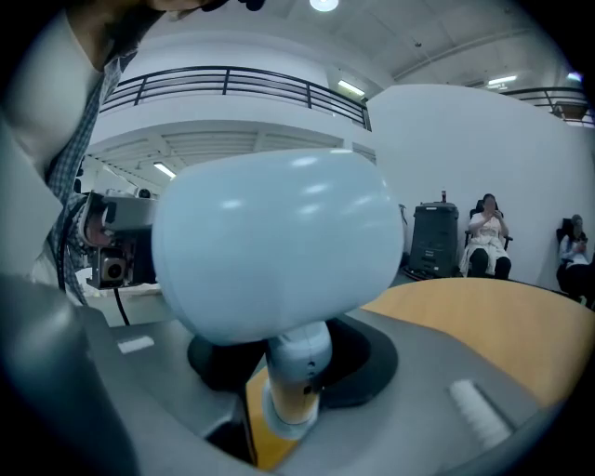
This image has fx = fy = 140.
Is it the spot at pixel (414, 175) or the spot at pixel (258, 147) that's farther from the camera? spot at pixel (258, 147)
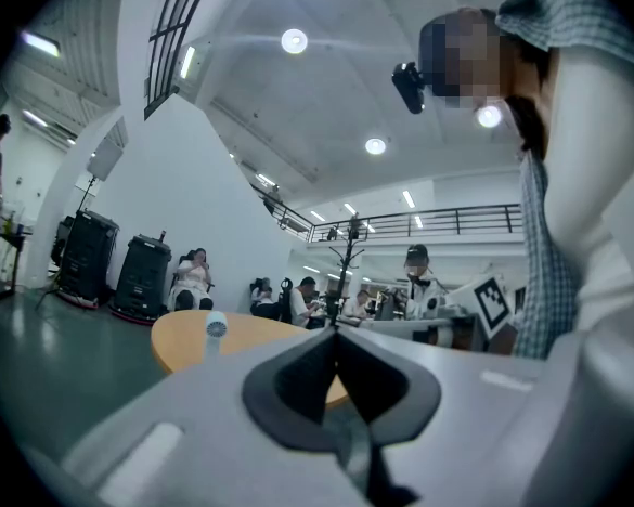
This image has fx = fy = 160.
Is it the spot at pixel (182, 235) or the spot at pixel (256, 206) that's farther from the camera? spot at pixel (256, 206)
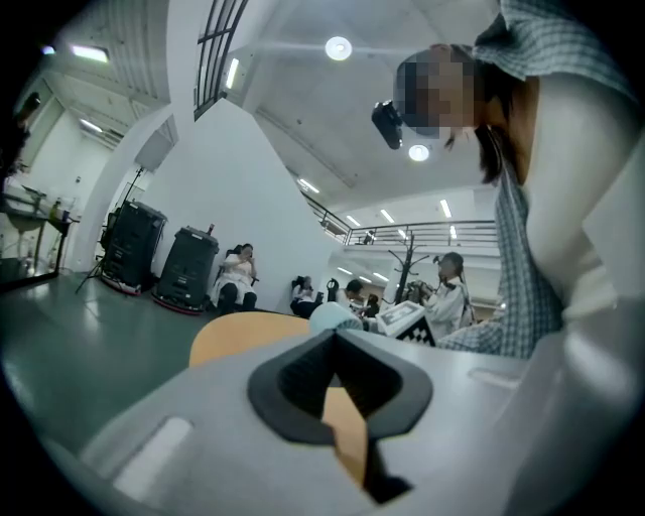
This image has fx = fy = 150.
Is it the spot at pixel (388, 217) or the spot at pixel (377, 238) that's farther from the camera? spot at pixel (388, 217)
